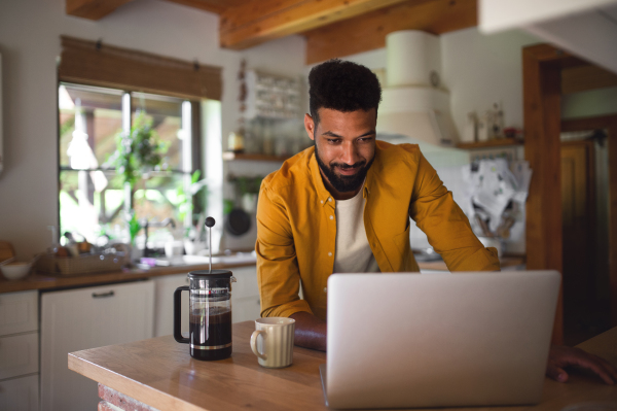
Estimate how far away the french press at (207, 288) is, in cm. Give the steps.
Opposite edges: (208, 217), (204, 360)
True size ~ 32.5 cm
Apparent size = sqrt((208 - 204)**2 + (360 - 217)**2) = 143 px
Focal length ~ 500 px
Depth = focal length * true size / apparent size = 500 * 32.5 / 143 = 113.6 cm
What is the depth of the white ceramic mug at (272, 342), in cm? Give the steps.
Opposite edges: (273, 317), (273, 368)
True size ~ 10.9 cm
Apparent size = 368 - 317 = 51 px
Depth = focal length * true size / apparent size = 500 * 10.9 / 51 = 106.9 cm
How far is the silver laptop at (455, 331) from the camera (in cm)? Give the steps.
Opposite edges: (327, 342), (551, 337)
True size ~ 35.9 cm
Apparent size = sqrt((551 - 327)**2 + (342 - 337)**2) = 224 px
Depth = focal length * true size / apparent size = 500 * 35.9 / 224 = 80.1 cm
